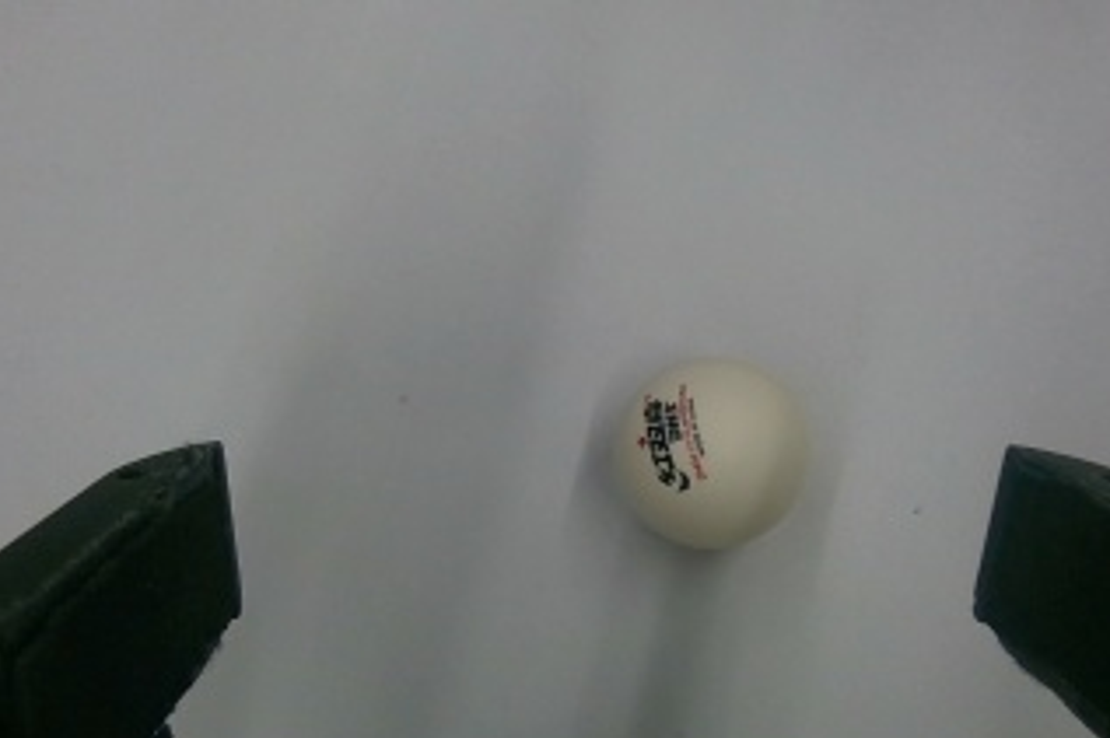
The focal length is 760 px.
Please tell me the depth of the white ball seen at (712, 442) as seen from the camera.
Approximately 14.7 cm.

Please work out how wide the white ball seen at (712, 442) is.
Roughly 3.7 cm.

